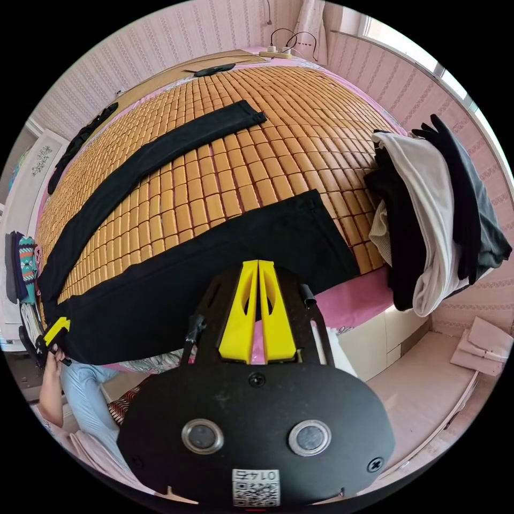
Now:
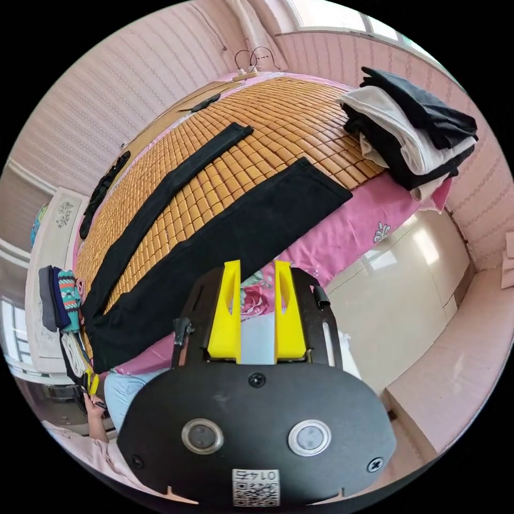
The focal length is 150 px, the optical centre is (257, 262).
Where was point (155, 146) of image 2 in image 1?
[138, 108]
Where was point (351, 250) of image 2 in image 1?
hidden
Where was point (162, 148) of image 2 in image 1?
[143, 113]
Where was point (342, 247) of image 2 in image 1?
hidden
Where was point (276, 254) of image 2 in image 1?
hidden
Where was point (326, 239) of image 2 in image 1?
hidden
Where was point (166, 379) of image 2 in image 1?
on the gripper
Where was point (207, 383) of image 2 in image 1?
on the gripper
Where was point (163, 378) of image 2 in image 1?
on the gripper
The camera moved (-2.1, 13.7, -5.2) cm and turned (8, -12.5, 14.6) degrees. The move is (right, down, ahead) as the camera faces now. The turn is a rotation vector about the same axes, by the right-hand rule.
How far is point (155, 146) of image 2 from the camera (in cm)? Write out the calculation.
Same point in image 1: (138, 108)
Lens distortion: too large to triangulate
Depth: about 49.8 cm
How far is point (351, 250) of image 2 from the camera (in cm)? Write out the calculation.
Same point in image 1: hidden, so can't triangulate
Depth: about 20.4 cm
